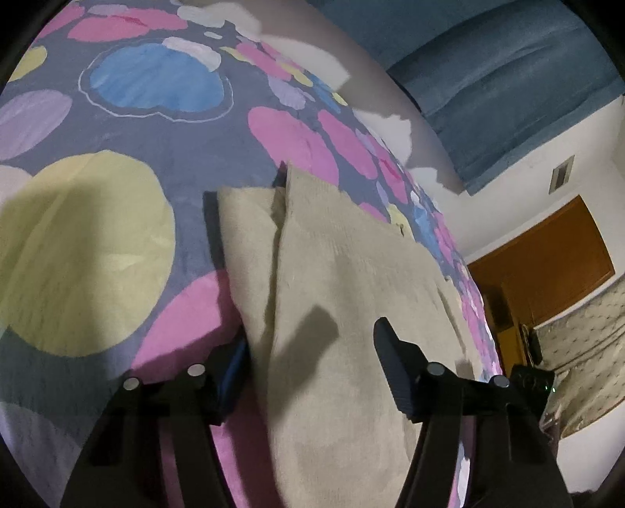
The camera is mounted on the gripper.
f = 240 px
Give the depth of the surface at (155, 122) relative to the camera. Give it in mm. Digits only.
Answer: 110
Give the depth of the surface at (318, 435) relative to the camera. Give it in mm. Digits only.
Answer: 91
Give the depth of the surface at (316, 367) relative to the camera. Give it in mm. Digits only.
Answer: 111
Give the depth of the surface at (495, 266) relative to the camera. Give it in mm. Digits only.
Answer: 1814
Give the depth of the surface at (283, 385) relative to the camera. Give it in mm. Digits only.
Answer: 94
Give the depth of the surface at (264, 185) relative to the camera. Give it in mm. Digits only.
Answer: 165
